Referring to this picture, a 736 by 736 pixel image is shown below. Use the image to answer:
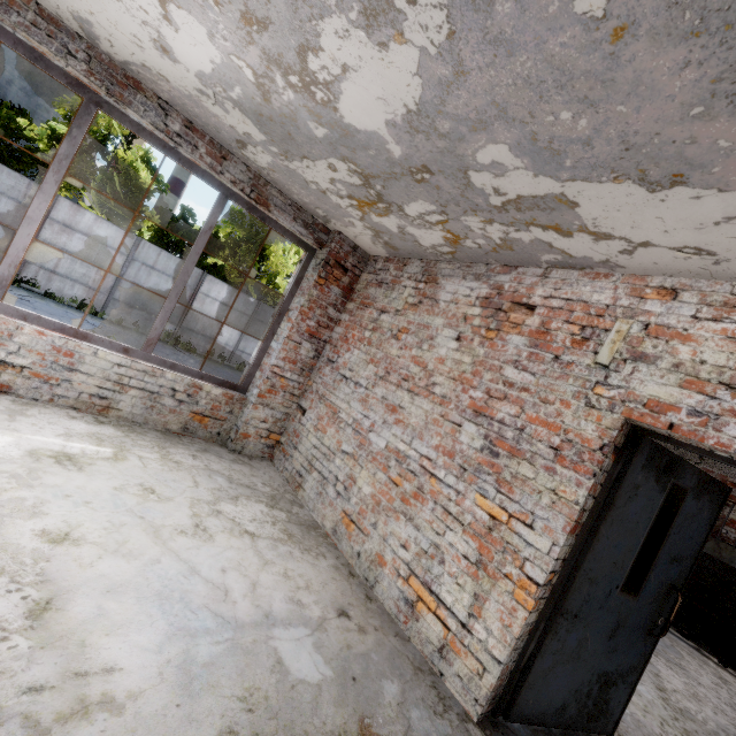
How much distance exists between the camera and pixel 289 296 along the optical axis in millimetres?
4973

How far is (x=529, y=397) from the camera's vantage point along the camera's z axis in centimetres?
288

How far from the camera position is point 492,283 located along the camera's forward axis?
3.51 m

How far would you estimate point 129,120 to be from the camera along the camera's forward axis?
3.54 metres

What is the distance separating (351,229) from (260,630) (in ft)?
13.3

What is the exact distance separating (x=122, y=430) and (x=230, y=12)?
3734mm

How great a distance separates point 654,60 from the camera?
1.34 metres

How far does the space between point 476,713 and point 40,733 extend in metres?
2.35

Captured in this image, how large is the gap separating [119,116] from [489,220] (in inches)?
141

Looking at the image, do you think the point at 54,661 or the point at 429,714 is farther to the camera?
the point at 429,714

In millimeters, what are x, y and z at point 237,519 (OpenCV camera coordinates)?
(-1183, 1370, 3334)

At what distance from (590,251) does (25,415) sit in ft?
16.1

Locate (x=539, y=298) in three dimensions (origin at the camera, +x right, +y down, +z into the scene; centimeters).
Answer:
(145, -59, 311)

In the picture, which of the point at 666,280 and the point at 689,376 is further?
the point at 666,280

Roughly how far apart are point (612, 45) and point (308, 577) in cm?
361

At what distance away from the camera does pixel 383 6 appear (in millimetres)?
1632

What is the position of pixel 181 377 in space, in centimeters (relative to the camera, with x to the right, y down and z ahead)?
(-221, 12, 436)

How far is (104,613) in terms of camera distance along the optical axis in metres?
1.90

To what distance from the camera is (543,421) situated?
274cm

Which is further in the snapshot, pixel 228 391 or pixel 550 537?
pixel 228 391

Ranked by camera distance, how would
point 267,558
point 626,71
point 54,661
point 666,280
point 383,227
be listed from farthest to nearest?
point 383,227 > point 267,558 > point 666,280 > point 54,661 > point 626,71

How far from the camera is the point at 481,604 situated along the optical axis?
260 centimetres

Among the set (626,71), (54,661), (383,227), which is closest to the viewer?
(626,71)
